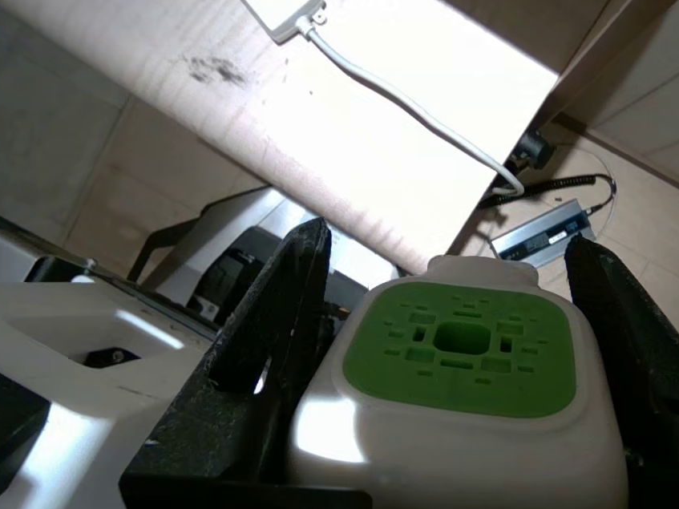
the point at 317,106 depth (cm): 44.4
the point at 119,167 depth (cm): 122.2
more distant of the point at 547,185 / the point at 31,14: point at 547,185
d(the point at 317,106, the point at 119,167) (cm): 91.1
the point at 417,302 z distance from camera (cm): 10.3
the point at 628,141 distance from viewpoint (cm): 96.9
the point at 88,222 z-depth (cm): 123.9
